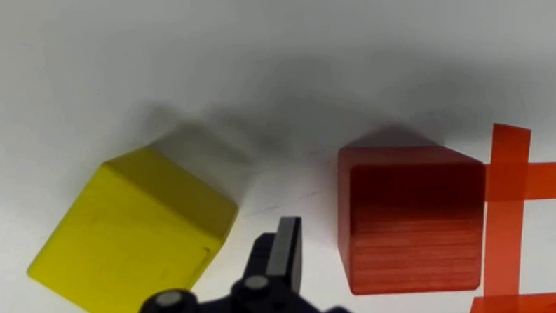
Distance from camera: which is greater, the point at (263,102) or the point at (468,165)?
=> point at (263,102)
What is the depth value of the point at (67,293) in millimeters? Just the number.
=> 175
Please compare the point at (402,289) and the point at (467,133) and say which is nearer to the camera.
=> point at (402,289)
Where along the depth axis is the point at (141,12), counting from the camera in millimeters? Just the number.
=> 210
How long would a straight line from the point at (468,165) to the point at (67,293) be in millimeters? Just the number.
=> 147
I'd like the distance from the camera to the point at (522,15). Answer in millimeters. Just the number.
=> 205
